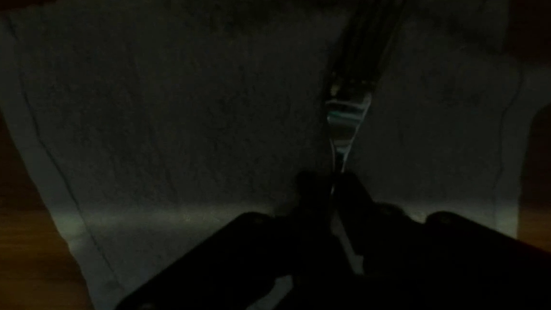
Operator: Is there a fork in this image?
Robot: yep
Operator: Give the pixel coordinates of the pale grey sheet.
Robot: (172, 119)
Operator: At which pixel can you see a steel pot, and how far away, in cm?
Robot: This image doesn't seem to have a steel pot in it.
